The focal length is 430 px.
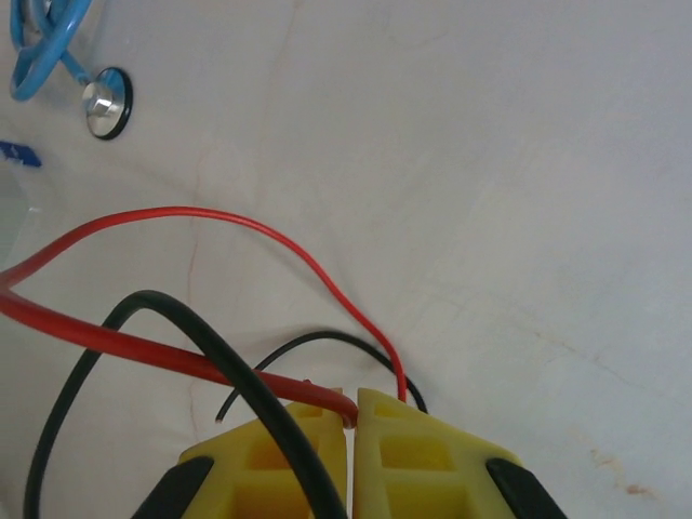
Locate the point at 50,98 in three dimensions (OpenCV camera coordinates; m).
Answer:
(-0.213, -0.116, 0.304)

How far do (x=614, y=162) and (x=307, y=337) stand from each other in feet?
0.419

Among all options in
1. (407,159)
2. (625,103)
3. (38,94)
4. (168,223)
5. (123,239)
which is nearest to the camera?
(625,103)

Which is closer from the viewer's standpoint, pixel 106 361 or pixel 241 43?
pixel 241 43

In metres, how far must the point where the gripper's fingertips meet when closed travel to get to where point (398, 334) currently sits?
0.071

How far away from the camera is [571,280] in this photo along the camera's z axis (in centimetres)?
13.3

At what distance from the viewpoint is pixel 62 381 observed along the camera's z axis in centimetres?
28.1

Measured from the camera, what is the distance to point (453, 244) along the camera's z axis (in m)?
0.153

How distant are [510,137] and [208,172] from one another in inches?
5.79

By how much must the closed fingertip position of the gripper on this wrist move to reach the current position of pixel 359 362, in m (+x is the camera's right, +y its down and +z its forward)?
(0.005, 0.008, 0.076)

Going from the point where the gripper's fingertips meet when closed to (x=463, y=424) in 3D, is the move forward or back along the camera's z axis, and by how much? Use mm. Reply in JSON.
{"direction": "forward", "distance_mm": 54}

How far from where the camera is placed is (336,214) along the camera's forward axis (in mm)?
178

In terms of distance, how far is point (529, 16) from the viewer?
0.468 feet

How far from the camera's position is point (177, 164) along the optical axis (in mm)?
230

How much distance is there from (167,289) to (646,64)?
22.7cm

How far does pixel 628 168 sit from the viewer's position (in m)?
0.126

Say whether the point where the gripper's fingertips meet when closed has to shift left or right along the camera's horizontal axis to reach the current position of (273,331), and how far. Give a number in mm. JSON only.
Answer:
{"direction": "left", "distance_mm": 33}

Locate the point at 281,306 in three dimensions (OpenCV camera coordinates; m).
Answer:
(-0.028, 0.021, 0.191)

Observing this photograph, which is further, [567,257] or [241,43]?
[241,43]

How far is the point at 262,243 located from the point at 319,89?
74mm

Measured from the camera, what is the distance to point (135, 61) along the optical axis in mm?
254

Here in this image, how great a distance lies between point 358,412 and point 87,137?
28.5 cm

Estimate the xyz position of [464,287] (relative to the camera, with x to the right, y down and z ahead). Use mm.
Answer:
(42, 10, 150)

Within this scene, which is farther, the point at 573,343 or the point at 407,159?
the point at 407,159

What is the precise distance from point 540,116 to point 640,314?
6.9cm

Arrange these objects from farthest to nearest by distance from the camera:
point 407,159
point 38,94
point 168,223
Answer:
1. point 38,94
2. point 168,223
3. point 407,159

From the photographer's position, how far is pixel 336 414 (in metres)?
0.078
